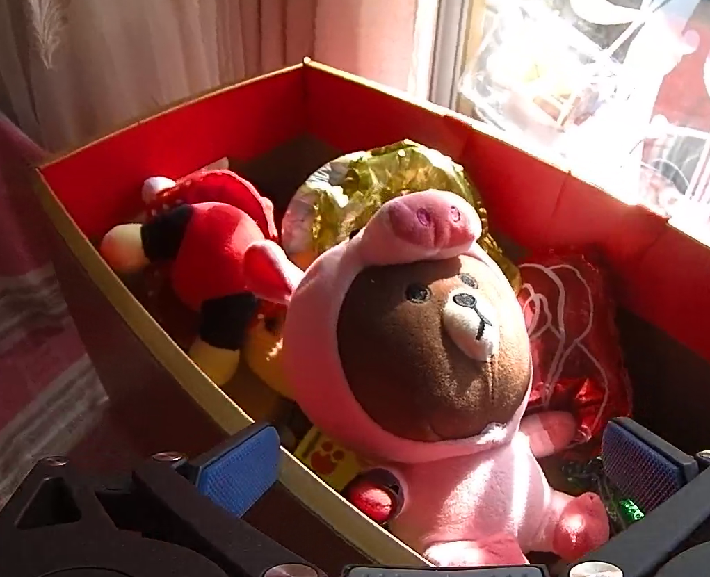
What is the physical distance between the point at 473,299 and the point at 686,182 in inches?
22.55

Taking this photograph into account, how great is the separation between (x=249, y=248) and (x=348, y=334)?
8.7cm

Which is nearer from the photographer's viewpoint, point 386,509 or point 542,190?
point 386,509

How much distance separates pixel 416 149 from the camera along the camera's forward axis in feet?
1.088

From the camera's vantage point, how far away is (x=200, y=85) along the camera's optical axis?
532 mm

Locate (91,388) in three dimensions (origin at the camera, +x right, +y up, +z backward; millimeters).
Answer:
(-261, -94, -453)

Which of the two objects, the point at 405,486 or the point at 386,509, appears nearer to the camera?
the point at 386,509

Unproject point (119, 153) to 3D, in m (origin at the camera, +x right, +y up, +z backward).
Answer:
(-0.167, 0.092, -0.326)

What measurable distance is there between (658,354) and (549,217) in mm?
123

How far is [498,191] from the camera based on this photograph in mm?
354

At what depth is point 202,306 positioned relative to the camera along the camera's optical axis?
0.315 m

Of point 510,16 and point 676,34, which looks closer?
point 676,34

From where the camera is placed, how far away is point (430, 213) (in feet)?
0.758

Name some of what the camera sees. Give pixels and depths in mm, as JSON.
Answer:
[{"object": "pink pig suit", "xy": [437, 358], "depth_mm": 217}, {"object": "red foil balloon", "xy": [569, 330], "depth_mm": 283}, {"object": "red cardboard box", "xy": [569, 191], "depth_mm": 318}, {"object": "gold foil balloon", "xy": [381, 184], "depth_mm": 324}]

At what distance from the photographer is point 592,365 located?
27.9 centimetres

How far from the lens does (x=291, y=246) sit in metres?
0.337

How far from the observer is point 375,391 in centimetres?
22.0

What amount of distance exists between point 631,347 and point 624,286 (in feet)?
0.148
